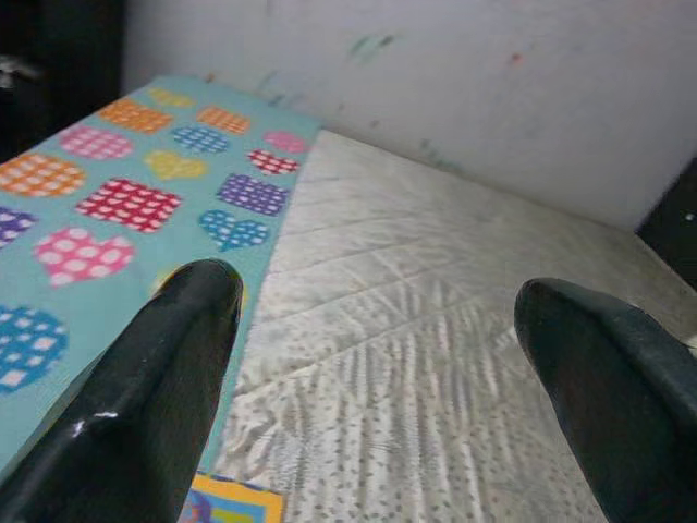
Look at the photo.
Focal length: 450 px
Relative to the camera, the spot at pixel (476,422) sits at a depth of 59 centimeters.
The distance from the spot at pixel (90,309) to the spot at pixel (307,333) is 27 centimeters.
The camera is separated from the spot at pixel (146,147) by 89 centimeters.
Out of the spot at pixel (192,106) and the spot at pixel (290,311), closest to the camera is the spot at pixel (290,311).
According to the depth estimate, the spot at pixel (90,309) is 54 centimeters from the camera.
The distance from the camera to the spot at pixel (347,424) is 53 centimeters.
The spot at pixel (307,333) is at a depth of 63 centimeters.
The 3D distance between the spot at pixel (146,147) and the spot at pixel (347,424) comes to 69 centimeters.
